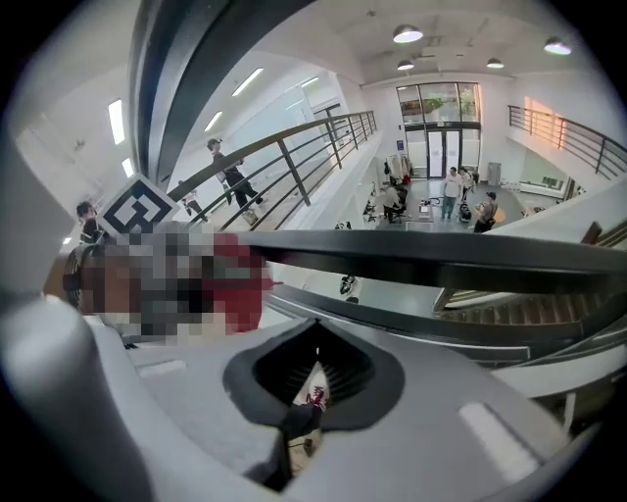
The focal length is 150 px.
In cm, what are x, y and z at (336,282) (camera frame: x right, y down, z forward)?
(54.0, 101.1, 421.4)

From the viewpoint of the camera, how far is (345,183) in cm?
205.4

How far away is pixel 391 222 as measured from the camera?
4.682m

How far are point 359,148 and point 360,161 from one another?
115.8 centimetres

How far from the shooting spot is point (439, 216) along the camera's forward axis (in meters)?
4.250

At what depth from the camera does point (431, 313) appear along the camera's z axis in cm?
263.6

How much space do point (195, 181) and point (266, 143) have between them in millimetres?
739

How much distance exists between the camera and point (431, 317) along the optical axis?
257.6 cm

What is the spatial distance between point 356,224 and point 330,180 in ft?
4.130

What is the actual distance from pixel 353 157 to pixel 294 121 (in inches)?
101.42

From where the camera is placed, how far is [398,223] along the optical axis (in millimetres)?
4631

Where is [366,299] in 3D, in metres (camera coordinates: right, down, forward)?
(1.245, 1.308, 3.548)

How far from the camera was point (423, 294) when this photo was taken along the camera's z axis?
119.17 inches

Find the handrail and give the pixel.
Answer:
[442,256]

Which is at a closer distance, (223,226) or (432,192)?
(223,226)

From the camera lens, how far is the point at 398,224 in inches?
181.63

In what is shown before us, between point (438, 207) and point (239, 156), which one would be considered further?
point (438, 207)

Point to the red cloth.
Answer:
[245,278]

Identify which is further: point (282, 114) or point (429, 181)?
point (429, 181)
